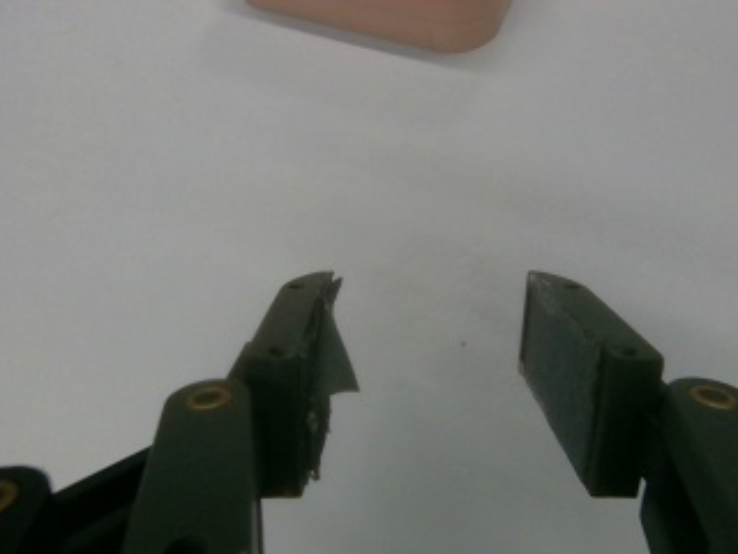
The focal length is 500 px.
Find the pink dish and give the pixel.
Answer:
[390,17]

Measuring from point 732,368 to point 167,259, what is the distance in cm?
18.6

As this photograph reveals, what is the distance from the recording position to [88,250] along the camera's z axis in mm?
182

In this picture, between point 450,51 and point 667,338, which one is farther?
point 450,51

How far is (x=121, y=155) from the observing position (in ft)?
0.651

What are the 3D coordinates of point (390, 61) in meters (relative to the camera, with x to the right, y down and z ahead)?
(0.009, -0.089, 0.206)

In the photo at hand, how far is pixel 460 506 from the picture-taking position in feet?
0.457

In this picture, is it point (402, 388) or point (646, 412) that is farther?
point (402, 388)

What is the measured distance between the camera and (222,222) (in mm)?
182

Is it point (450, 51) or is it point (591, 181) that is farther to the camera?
point (450, 51)

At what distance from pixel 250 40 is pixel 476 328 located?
15.8 cm

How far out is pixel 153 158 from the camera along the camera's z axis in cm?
19.6

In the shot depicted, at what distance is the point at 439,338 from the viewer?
159 mm

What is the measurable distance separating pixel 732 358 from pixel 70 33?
0.291 metres

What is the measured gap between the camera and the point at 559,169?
180mm

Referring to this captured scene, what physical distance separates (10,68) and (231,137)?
11.2 centimetres

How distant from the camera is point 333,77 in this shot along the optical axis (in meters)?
0.205

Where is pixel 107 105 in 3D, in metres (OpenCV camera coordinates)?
(-0.108, -0.071, 0.209)
